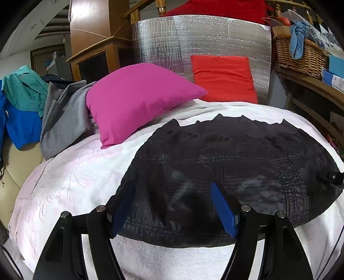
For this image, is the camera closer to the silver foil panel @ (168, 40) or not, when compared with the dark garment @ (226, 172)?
No
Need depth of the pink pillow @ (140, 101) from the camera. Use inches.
Approximately 14in.
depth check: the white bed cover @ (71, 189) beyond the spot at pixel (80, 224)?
Yes
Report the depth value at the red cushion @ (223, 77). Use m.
It's 0.65m away.
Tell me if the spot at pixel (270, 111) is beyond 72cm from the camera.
No
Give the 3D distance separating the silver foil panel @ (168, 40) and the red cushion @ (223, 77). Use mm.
approx 457mm
